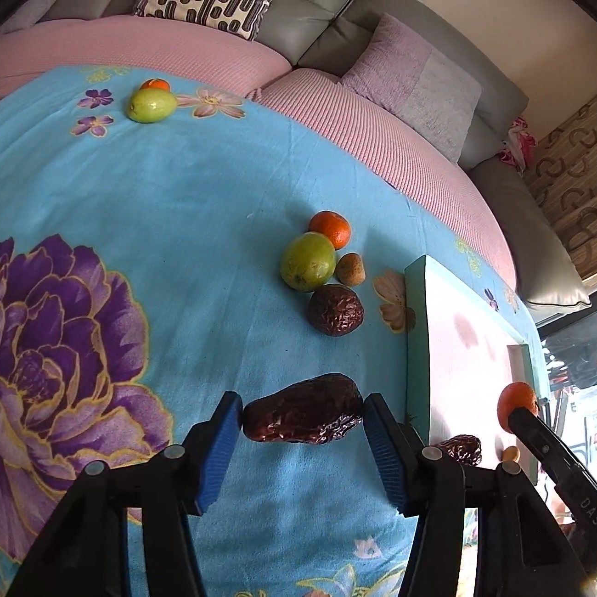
A grasp on the brown fruit seen at column 334, row 307 requires a jaw opening of about 0.04 m.
As for the small orange seen at column 331, row 224 and the green fruit seen at column 308, row 260, the farther away is the small orange.
